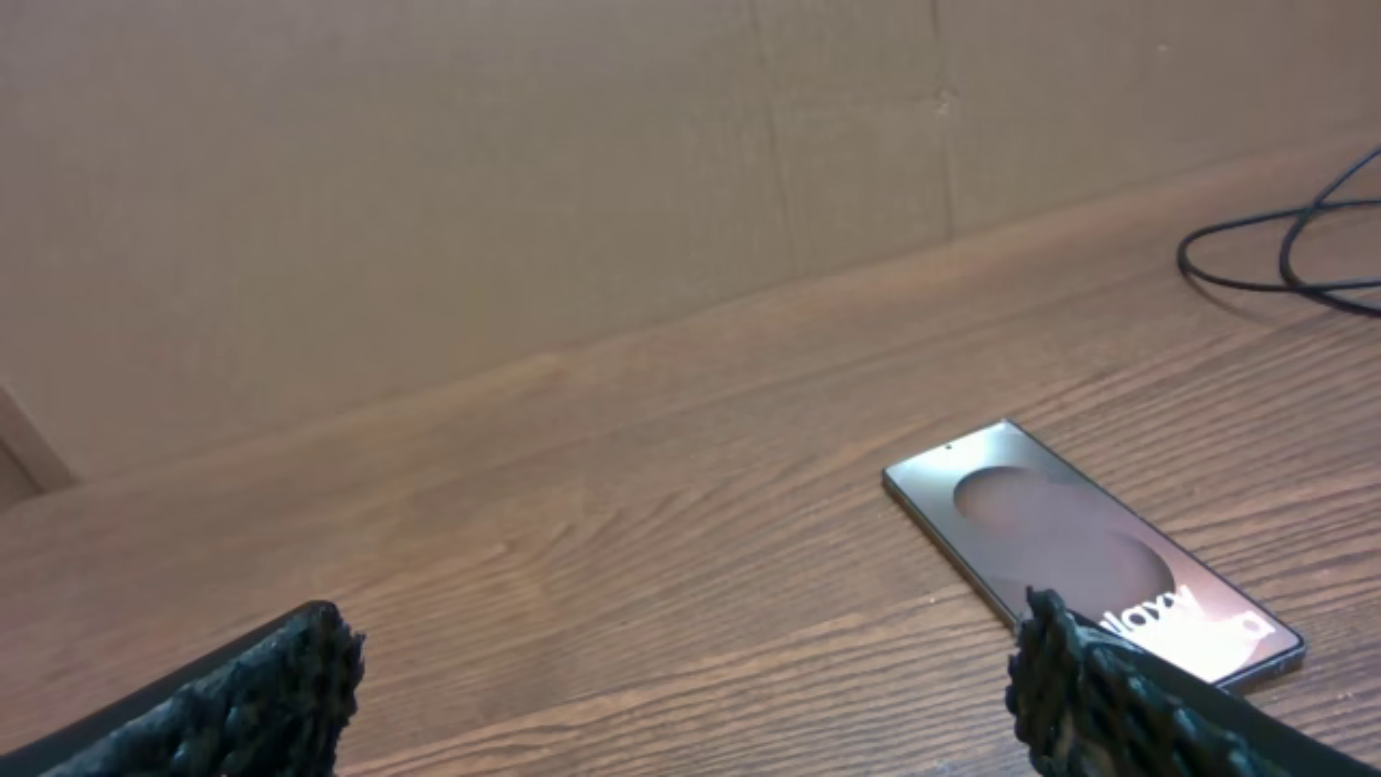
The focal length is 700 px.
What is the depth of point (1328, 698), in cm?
22.8
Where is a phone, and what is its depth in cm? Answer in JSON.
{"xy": [1023, 521], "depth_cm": 31.3}
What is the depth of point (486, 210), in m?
0.567
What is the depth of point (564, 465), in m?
0.459
